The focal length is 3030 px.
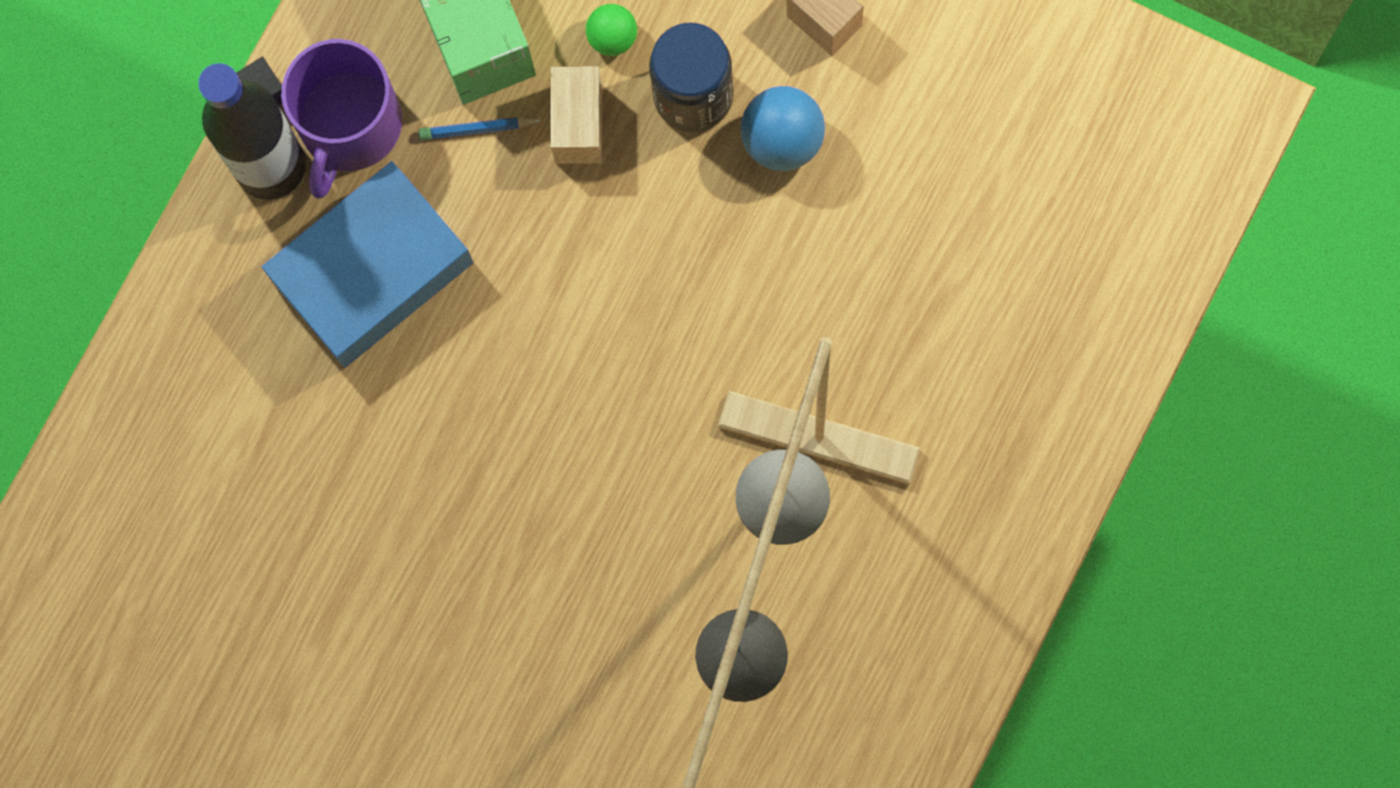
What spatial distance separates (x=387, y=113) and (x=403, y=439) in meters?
0.262

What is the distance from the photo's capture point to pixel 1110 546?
3.223 meters

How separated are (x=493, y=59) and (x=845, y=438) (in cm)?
41.2

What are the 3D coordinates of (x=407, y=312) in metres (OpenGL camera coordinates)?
(-0.236, 0.066, -2.444)

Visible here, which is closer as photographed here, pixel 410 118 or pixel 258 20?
pixel 410 118

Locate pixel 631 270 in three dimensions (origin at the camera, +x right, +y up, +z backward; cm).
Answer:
(-5.6, 10.0, -245.9)

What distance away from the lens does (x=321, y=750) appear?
2.392 metres

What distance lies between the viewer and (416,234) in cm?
242.2

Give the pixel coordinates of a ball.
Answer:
(611, 29)

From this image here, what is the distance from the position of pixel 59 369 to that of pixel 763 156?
3.788ft

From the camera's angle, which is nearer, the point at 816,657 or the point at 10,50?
the point at 816,657

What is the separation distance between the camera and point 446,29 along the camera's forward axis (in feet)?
7.928

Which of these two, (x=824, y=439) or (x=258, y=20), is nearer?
(x=824, y=439)

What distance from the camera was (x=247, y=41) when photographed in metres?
3.356

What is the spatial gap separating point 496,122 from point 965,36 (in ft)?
1.285

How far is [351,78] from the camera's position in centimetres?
249.2

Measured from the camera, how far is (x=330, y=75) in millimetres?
2490

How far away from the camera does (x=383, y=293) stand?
2.413 meters
